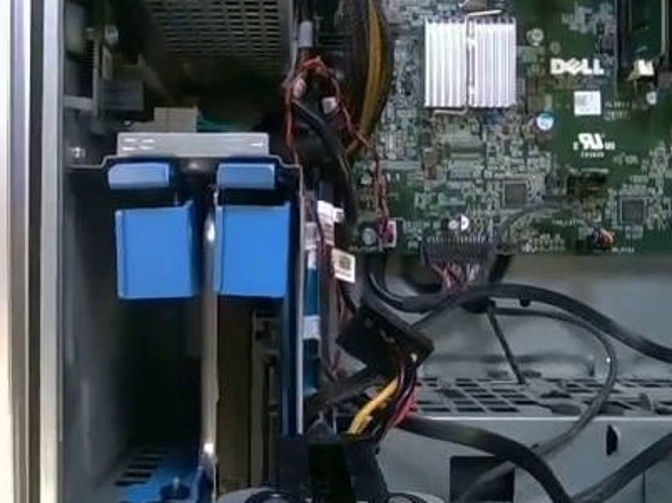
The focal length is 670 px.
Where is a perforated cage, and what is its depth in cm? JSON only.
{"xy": [221, 4], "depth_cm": 22.5}
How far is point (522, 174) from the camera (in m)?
0.327
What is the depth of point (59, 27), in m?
0.187
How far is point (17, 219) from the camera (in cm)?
34.7
